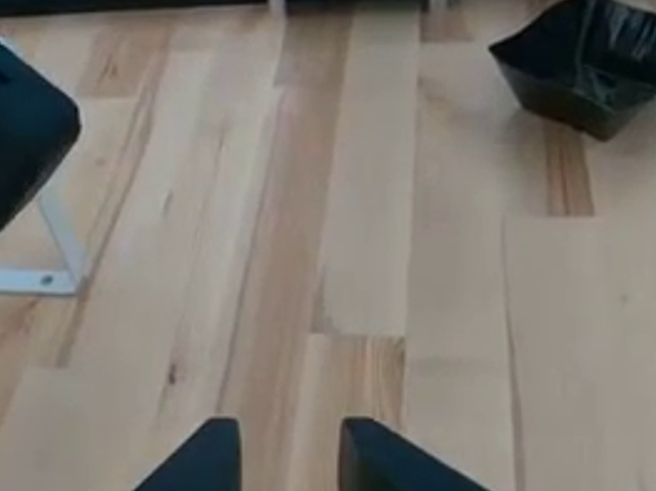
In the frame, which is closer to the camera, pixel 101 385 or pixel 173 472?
pixel 173 472

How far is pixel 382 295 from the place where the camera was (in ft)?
1.267

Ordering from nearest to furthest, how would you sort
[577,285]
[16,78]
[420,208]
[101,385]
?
[16,78], [101,385], [577,285], [420,208]

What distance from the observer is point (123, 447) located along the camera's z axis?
0.331 metres

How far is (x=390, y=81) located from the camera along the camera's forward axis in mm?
508

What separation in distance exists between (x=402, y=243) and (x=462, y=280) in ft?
0.122

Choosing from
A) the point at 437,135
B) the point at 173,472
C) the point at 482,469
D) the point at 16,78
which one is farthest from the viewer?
the point at 437,135

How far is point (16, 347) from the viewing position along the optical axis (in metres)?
0.374

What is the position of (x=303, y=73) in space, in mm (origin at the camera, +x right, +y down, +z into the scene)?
(-17, -107, 519)

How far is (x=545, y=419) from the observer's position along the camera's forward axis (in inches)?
13.15

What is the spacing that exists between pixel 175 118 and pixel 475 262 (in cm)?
21.0

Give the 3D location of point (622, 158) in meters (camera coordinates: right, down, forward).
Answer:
(0.149, -0.044, 0.443)

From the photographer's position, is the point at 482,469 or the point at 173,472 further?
the point at 482,469

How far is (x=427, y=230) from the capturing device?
1.360ft

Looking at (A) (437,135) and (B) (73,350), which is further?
(A) (437,135)

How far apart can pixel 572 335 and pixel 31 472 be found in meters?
0.241

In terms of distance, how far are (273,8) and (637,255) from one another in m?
0.300

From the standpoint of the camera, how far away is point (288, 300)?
386 mm

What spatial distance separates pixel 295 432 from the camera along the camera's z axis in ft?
1.097

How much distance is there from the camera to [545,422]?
33.3 centimetres

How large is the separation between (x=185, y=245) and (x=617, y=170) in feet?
0.732

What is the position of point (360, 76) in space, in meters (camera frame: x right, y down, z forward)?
(0.018, -0.103, 0.514)

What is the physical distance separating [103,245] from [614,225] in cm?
25.6
